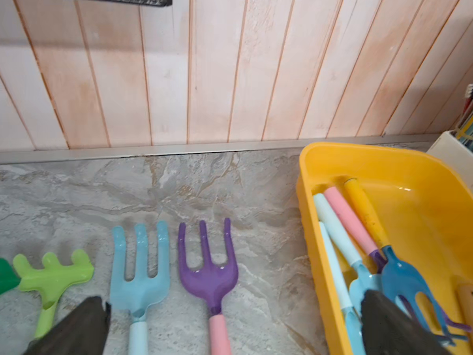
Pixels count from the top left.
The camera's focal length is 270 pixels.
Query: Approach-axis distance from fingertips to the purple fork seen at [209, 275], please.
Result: 152 mm.
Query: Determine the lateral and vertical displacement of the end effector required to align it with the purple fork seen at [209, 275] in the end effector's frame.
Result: 27 mm left / 170 mm down.
